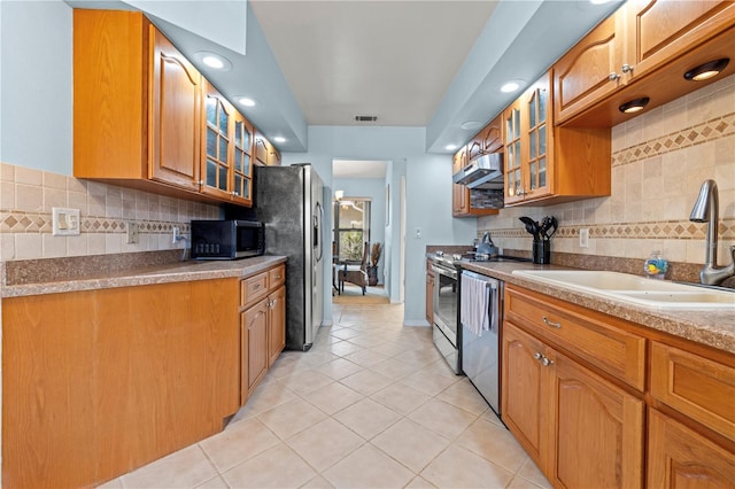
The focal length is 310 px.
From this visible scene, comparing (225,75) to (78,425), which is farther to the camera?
(225,75)

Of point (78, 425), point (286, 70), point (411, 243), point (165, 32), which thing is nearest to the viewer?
point (78, 425)

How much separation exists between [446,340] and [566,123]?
1.82 m

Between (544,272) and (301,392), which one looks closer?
(544,272)

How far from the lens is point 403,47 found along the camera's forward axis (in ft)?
7.29

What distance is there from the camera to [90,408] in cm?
129

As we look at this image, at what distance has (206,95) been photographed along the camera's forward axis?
6.44ft

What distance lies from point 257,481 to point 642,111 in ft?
8.26

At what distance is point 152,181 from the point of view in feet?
5.06

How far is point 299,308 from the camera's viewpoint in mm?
2852

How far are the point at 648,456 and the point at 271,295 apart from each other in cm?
214

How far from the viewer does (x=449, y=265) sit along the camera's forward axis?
103 inches

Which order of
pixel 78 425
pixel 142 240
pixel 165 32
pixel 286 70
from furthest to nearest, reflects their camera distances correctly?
pixel 286 70 → pixel 142 240 → pixel 165 32 → pixel 78 425

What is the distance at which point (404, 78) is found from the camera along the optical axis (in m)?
2.64

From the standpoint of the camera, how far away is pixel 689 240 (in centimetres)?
131

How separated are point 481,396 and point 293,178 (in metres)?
2.31

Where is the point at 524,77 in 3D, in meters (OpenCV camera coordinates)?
(1.00, -1.07, 1.96)

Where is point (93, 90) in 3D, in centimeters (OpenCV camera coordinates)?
(-126, -71, 142)

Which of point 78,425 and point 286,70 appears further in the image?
point 286,70

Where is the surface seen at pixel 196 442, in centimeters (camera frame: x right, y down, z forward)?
(-88, 102, 159)

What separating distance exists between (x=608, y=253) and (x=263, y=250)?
8.33 feet

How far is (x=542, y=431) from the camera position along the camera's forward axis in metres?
1.32

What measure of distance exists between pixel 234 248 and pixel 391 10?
1.86 m
